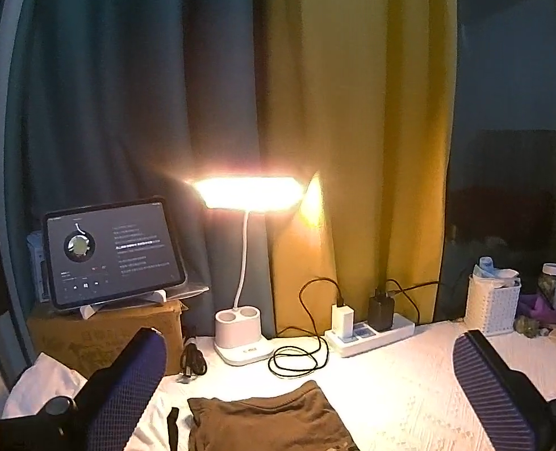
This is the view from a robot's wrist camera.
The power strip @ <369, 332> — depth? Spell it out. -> Sixty-seven centimetres
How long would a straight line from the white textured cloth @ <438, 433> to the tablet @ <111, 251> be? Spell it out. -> Sixty centimetres
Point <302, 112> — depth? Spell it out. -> Fifty-four centimetres
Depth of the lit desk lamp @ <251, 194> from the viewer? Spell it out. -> Fifty-six centimetres
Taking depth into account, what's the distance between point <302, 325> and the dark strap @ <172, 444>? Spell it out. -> Thirty-eight centimetres
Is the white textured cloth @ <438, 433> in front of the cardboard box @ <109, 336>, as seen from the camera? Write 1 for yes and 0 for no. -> 1
